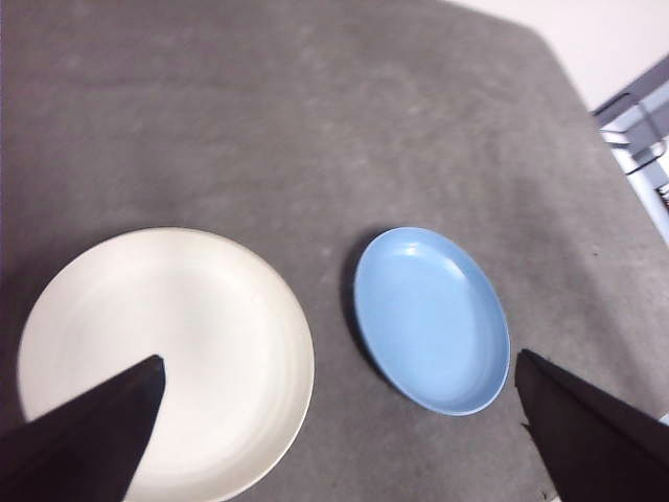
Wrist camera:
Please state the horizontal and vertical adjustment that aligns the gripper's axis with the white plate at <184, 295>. 13.0 centimeters left, then 9.9 centimeters down
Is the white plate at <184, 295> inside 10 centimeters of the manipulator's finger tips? No
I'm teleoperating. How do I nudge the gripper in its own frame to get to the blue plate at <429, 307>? 9.4 centimeters right, then 16.8 centimeters down, then 35.8 centimeters forward
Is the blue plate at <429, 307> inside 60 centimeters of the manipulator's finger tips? Yes
